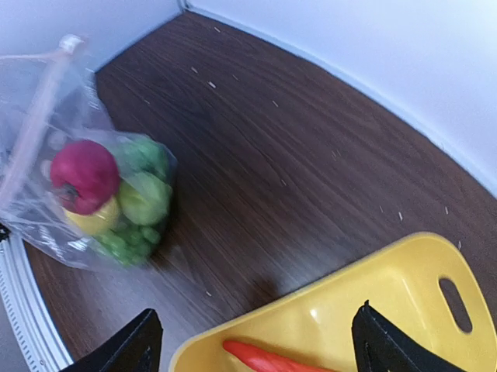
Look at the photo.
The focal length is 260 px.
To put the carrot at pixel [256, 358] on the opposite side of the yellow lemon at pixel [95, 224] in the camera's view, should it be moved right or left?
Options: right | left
left
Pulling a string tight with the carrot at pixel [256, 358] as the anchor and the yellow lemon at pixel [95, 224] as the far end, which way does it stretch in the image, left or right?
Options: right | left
left
